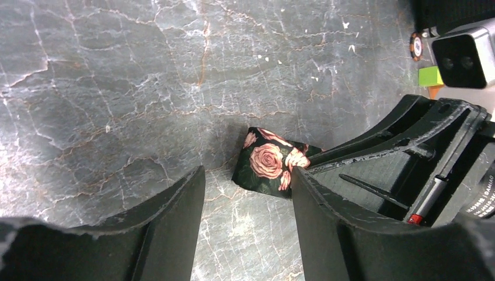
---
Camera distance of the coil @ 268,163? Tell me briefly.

About 6.3 inches from the camera.

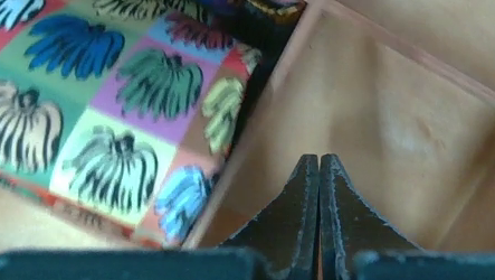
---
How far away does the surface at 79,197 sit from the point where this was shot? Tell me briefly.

Depth: 4.0 inches.

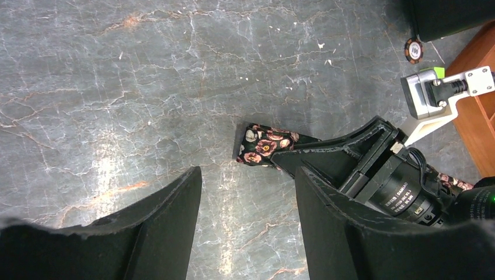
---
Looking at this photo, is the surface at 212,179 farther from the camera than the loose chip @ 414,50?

no

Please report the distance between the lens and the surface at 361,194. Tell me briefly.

The depth is 8.8 inches.

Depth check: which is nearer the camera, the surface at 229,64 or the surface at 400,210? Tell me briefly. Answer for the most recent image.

The surface at 400,210, by the look of it.

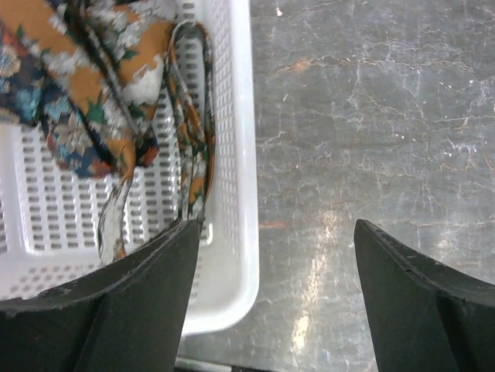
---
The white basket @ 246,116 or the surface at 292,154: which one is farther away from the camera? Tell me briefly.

The surface at 292,154, it's more distant.

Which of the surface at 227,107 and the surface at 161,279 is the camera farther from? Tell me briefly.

The surface at 227,107, it's more distant.

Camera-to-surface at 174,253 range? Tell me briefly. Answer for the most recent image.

Its depth is about 4.6 inches.

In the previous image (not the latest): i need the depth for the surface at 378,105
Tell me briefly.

Around 14.9 inches.

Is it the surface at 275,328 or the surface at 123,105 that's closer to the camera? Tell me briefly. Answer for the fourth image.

The surface at 123,105, it seems.

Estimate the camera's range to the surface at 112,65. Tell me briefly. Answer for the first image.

Somewhere near 5.2 inches.

